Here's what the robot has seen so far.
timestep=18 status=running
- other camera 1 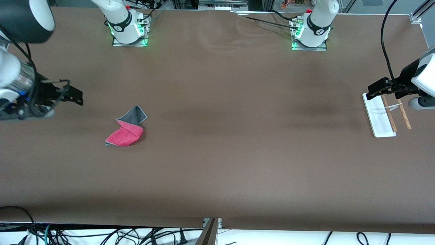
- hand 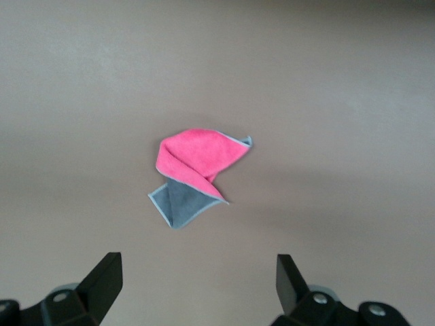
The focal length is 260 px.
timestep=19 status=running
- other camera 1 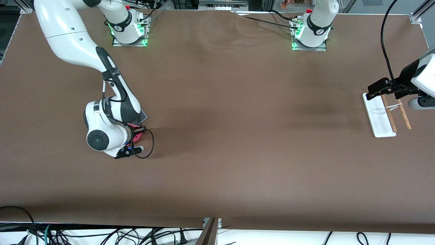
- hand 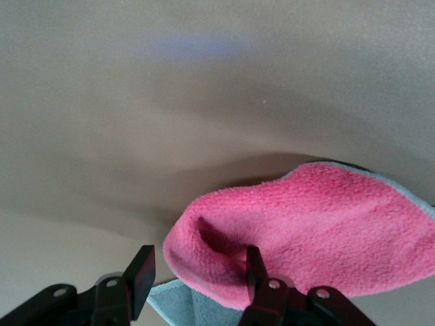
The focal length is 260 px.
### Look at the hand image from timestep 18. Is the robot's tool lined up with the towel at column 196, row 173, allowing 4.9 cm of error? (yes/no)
Yes.

